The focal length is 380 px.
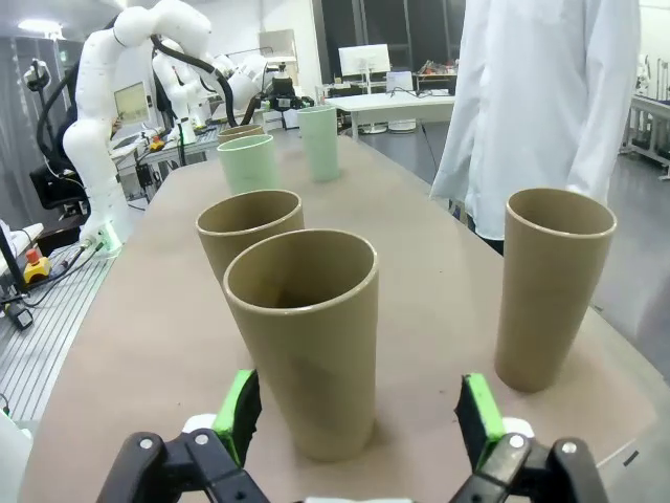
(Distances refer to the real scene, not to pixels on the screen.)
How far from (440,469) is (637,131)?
5319mm

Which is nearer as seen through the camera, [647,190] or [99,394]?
[99,394]

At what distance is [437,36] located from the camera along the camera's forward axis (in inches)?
239.83

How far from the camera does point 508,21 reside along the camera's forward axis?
531mm

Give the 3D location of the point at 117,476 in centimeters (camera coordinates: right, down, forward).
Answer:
(-5.3, 5.1, 7.0)

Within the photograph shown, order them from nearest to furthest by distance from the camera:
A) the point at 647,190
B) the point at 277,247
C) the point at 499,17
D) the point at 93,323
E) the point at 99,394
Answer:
the point at 277,247, the point at 99,394, the point at 93,323, the point at 499,17, the point at 647,190

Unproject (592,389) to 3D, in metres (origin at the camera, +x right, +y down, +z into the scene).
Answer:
(0.236, 0.115, 0.277)

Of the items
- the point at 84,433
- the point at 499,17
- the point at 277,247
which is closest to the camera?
the point at 277,247

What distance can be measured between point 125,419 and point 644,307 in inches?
89.18

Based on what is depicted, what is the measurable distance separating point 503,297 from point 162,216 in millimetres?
742

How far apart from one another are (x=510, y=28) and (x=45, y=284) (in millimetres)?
1303

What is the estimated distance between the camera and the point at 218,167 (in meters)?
1.09

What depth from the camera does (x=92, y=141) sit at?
79.4 centimetres

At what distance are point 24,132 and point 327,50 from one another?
16.514 ft

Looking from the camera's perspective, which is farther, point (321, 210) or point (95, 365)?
point (321, 210)

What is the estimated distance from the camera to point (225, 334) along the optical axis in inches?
16.31

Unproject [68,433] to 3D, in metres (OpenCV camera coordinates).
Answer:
(-0.280, 0.177, 0.294)

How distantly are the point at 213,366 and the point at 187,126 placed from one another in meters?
2.45

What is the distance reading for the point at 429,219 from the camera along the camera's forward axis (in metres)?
0.60

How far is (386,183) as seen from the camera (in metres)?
0.78

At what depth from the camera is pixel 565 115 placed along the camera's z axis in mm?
549

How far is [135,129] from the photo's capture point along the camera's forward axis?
3.01 metres

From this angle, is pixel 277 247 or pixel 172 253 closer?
pixel 277 247
